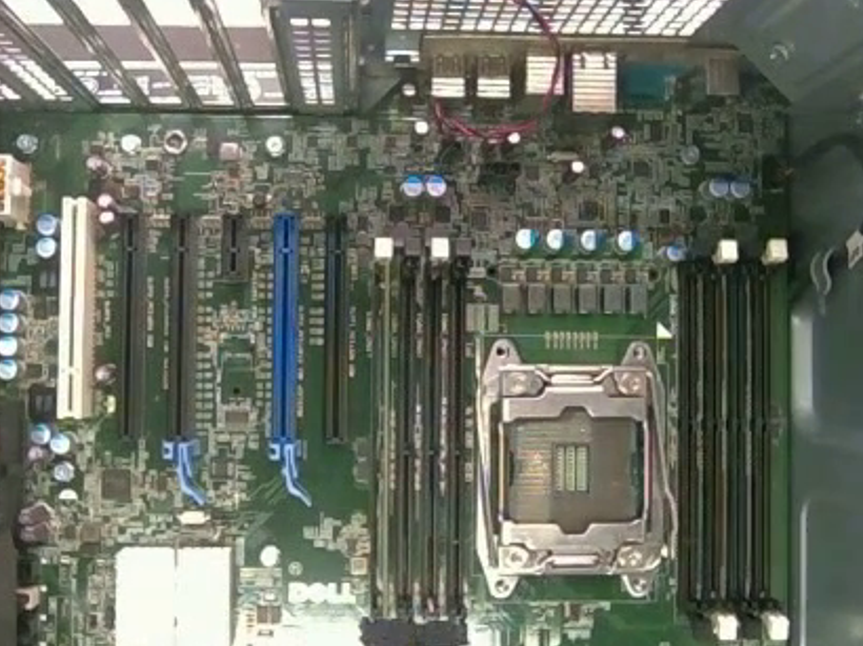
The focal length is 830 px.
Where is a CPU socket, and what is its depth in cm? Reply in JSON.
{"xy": [573, 472], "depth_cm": 33.4}
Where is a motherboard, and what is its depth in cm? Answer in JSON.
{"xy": [348, 371], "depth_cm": 33.5}
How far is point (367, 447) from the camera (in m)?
0.334
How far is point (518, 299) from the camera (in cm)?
33.4
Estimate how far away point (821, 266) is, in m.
0.320
